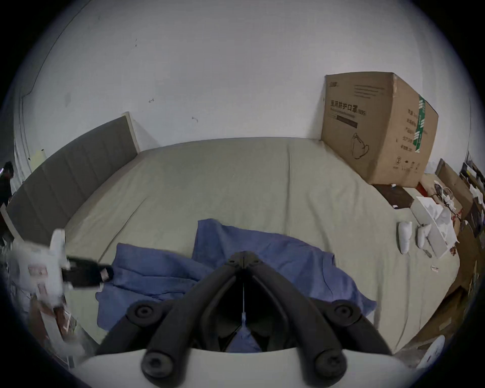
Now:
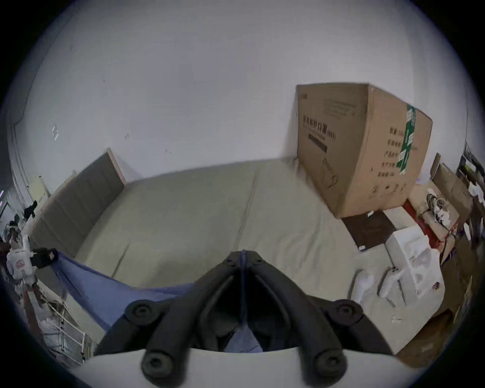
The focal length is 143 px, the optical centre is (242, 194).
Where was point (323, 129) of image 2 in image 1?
[354, 109]
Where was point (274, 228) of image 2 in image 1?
[321, 183]
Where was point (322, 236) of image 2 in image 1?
[363, 193]
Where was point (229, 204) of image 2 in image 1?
[269, 164]
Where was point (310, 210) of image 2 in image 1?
[346, 175]
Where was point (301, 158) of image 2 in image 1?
[326, 139]
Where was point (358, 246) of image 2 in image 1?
[392, 205]
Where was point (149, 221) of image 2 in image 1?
[174, 176]
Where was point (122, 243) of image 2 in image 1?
[137, 198]
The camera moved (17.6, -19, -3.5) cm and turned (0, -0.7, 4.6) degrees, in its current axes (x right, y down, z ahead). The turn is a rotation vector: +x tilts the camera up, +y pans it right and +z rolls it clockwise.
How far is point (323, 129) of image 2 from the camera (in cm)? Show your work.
In image 1: (354, 109)
Lens distortion: too large to triangulate
Depth ≈ 52.3 cm
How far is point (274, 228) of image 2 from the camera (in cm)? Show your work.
In image 1: (321, 183)
Lens distortion: too large to triangulate
Depth ≈ 51.2 cm
